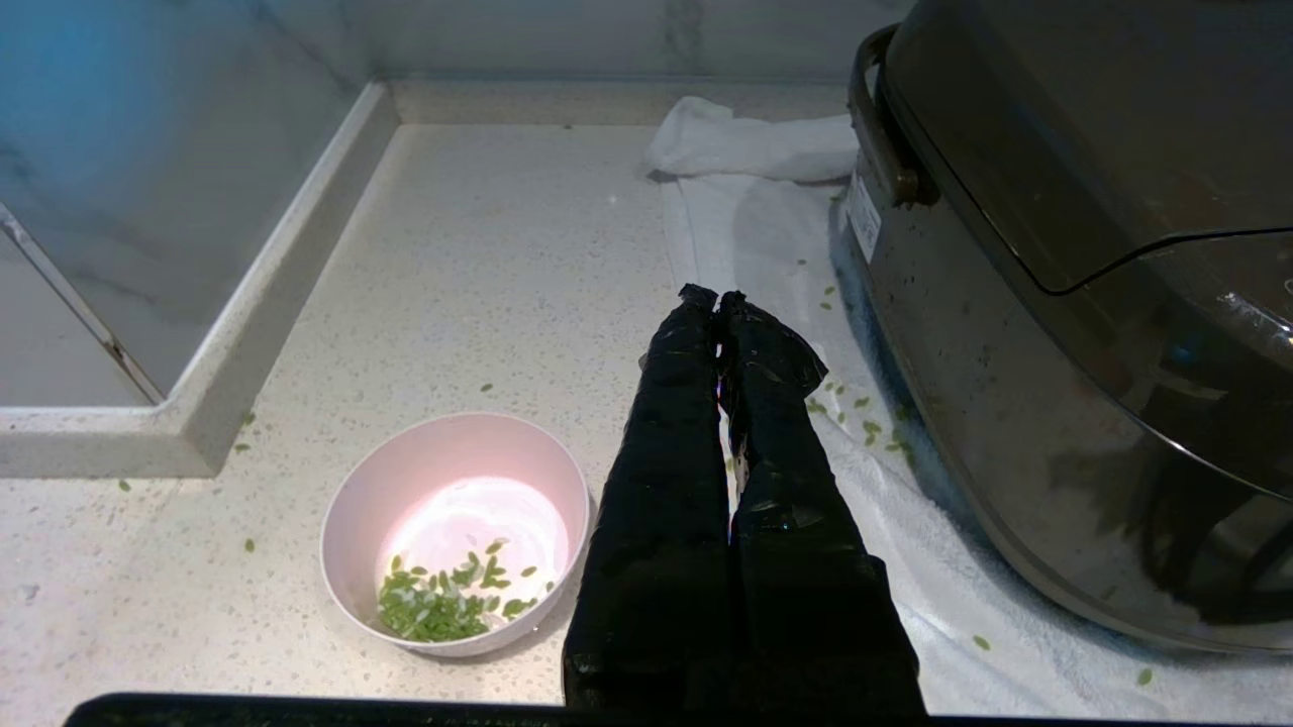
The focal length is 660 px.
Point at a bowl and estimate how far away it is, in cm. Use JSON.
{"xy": [469, 488], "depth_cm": 34.9}
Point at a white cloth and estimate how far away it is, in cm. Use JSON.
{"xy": [752, 223], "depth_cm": 51.6}
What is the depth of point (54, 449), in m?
0.338
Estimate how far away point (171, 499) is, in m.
0.347
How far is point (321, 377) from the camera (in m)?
0.408
